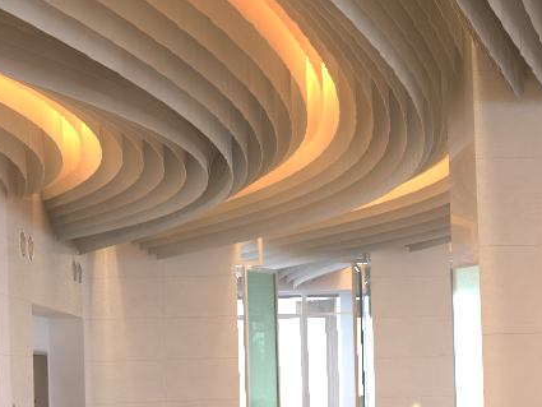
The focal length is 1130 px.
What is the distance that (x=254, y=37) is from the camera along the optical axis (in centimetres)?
819

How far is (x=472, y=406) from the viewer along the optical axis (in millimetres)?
8232

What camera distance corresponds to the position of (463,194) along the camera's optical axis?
8.56 metres

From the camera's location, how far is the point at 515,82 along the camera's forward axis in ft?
25.6

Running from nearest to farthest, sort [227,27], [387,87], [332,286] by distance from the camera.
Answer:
[227,27], [387,87], [332,286]

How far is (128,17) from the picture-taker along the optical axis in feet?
21.9

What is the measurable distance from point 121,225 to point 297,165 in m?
2.56

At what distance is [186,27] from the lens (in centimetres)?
719

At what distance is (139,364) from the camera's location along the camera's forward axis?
17614 millimetres

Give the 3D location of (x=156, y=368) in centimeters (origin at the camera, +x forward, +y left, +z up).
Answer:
(1760, 178, -255)

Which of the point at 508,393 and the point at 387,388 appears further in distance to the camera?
the point at 387,388

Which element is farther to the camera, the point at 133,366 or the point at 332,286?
the point at 332,286

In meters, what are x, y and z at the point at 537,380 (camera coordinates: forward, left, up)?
(7.78, -1.88, -1.24)

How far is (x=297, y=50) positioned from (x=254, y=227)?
6.25 metres

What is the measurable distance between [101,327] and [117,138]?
740cm

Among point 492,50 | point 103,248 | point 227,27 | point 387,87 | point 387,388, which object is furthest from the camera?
point 387,388

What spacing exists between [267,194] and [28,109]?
4471 mm

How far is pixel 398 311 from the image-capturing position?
1742 centimetres

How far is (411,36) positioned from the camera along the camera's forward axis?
7.19 metres

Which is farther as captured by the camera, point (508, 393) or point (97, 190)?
point (97, 190)

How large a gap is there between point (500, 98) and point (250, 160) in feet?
14.2

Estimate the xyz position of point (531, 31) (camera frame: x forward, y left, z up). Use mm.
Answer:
(7172, -1633, 1075)

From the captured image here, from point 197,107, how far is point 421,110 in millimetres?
1680
